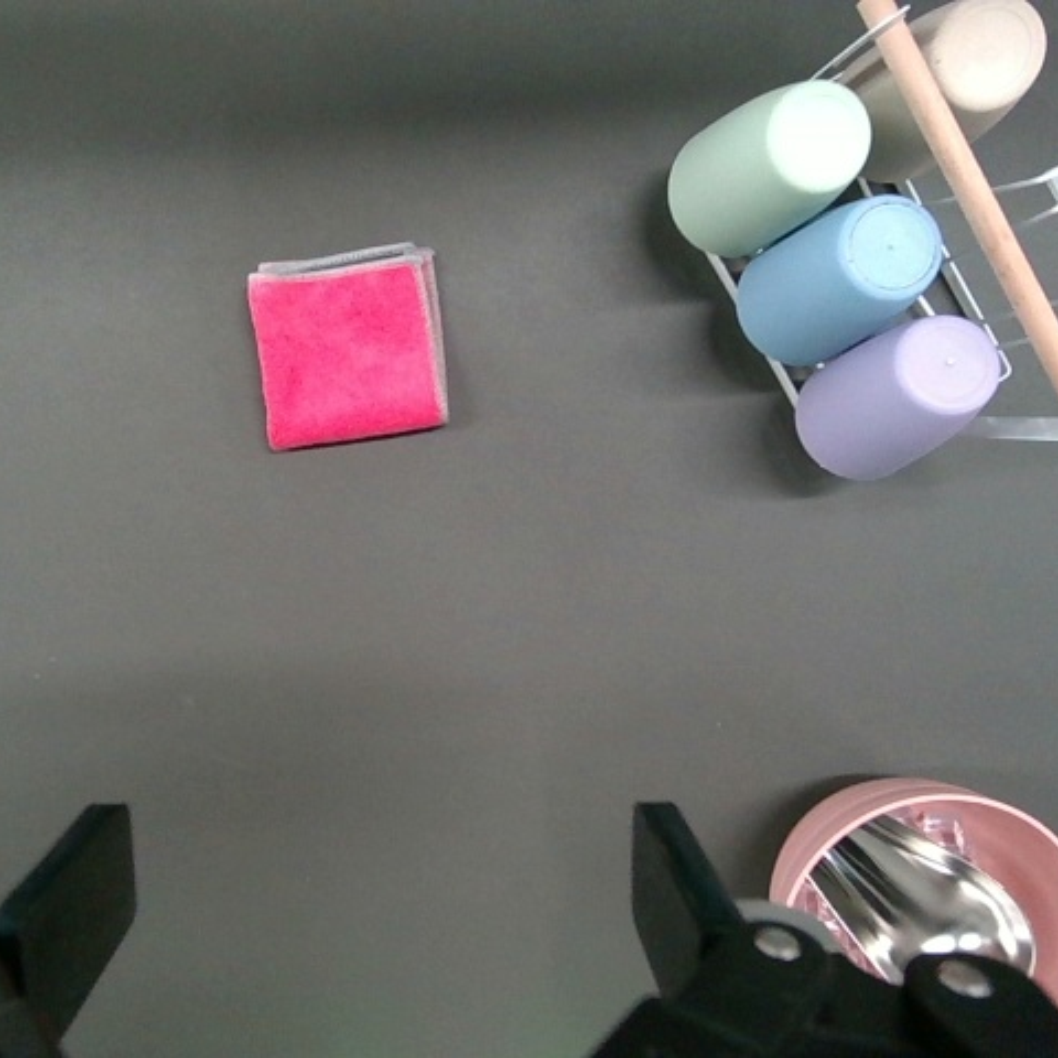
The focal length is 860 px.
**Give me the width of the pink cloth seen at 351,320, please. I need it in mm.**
118 mm

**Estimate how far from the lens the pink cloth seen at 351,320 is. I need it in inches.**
22.1 in

